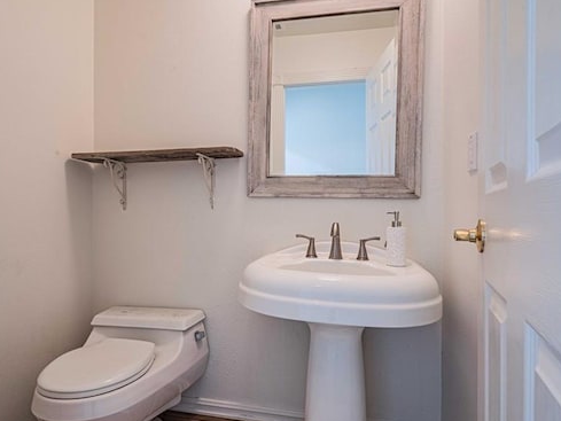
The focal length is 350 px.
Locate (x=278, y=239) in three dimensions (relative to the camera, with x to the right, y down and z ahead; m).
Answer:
(-0.01, 0.13, 1.53)

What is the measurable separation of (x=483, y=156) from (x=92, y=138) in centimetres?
168

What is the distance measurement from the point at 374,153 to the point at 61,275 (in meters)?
1.45

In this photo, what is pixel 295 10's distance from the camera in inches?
59.8

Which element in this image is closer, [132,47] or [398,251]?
[398,251]

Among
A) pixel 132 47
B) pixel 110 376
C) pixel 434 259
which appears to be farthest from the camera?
pixel 132 47

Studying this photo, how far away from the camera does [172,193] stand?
163 centimetres

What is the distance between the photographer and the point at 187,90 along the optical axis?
64.1 inches

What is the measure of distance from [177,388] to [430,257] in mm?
1123

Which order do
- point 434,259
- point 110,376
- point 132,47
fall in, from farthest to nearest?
1. point 132,47
2. point 434,259
3. point 110,376

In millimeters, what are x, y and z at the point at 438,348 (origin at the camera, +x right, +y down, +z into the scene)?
(630, 551, 1416)

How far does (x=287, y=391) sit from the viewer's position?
1516 mm

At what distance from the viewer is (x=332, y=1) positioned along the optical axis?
149cm

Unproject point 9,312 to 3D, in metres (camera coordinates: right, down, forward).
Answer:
(-1.01, 0.38, 1.26)

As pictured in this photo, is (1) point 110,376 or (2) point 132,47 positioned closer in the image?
(1) point 110,376

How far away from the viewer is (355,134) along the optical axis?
148 centimetres

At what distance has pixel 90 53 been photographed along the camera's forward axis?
1.68 meters

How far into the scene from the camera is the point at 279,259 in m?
1.35

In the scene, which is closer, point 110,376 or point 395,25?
point 110,376

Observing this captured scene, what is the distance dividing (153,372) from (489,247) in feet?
3.70

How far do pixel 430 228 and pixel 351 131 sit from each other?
1.66 ft

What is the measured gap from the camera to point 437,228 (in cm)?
141

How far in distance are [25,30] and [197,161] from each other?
31.9 inches
